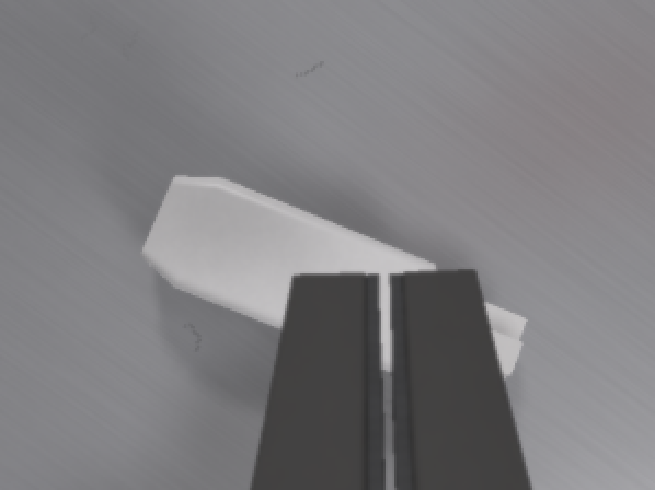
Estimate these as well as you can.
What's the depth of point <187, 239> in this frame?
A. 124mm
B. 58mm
A
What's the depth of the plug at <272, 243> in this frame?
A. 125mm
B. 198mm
A
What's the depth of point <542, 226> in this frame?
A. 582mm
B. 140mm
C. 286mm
B
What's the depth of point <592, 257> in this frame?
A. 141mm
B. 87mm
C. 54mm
A
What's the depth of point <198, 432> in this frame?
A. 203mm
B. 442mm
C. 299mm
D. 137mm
D
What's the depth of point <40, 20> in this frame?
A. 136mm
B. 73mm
A
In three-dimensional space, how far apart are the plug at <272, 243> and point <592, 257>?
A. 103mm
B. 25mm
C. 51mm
C
